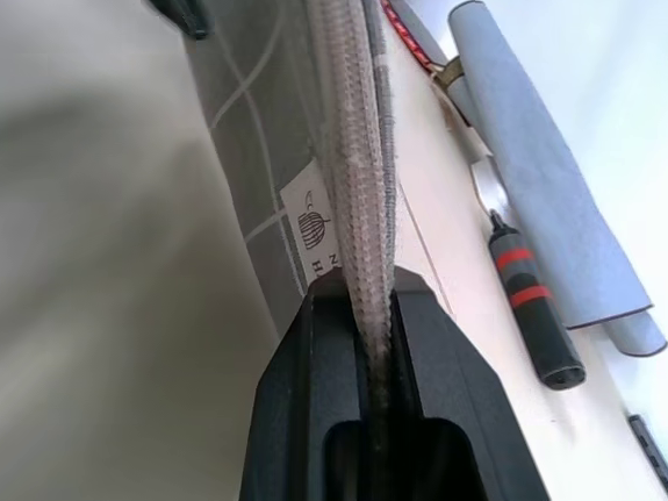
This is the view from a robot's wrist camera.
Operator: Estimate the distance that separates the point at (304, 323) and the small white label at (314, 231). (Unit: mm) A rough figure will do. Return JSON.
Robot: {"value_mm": 47}
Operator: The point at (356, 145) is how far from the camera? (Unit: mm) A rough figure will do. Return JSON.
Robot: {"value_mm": 66}
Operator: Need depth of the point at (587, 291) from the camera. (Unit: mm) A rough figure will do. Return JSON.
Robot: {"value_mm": 477}
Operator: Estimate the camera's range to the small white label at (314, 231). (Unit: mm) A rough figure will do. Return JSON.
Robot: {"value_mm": 112}
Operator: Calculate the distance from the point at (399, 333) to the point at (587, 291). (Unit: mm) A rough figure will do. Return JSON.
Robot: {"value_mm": 487}
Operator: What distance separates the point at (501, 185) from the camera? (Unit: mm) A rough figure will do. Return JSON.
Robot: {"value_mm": 520}
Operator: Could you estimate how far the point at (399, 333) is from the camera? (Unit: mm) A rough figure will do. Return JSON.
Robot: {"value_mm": 66}
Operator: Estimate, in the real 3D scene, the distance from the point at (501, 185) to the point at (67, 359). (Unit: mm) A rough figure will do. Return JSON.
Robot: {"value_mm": 492}
